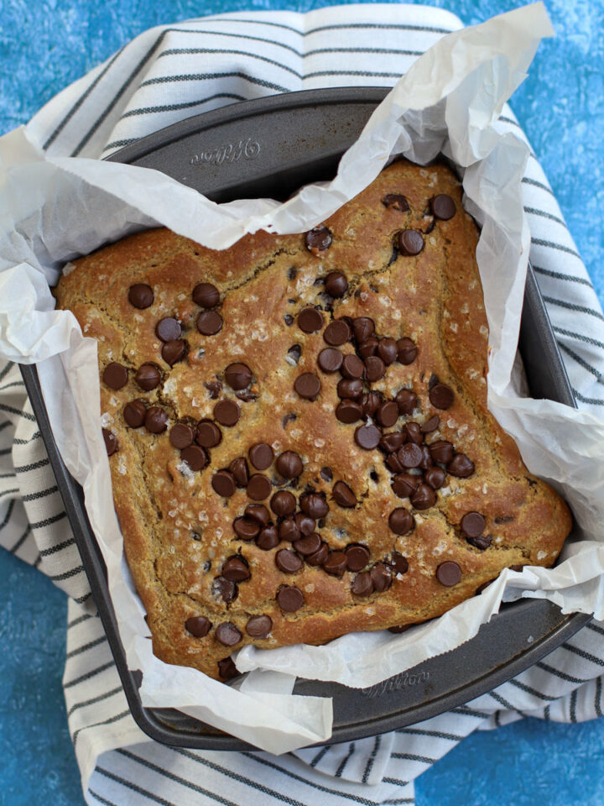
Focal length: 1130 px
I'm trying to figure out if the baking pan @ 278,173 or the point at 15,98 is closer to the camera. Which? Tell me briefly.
The baking pan @ 278,173 is in front.
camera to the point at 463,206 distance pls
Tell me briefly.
Around 49.1 centimeters.
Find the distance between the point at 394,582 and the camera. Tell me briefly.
Roughly 49.1 centimeters from the viewpoint.
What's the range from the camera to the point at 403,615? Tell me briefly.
49.4 centimeters from the camera.
